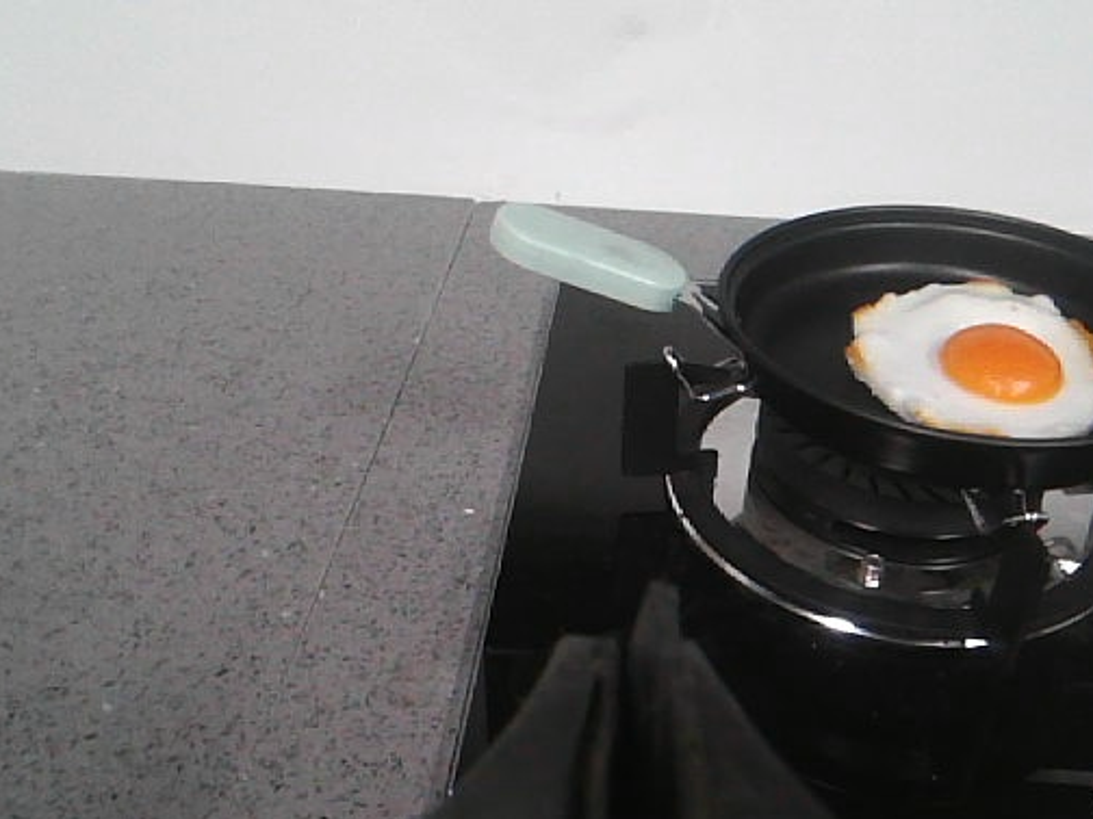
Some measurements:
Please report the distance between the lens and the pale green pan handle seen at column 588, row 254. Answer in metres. Depth: 0.344 metres.
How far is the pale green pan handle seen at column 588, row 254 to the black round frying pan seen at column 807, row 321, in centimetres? Just about 10.4 centimetres.
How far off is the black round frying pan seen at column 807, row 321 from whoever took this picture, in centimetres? Depth: 40.9 centimetres.
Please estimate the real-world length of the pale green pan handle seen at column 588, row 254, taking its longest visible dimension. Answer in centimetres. around 7.2 centimetres
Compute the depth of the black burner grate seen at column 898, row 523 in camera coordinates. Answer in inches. The black burner grate seen at column 898, row 523 sits about 14.3 inches away.
